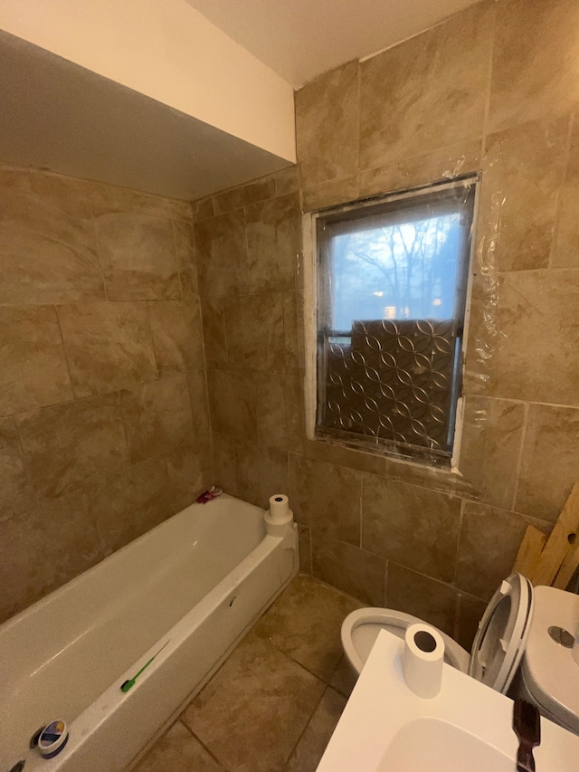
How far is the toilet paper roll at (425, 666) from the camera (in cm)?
68.7
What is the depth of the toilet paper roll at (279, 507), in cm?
170.5
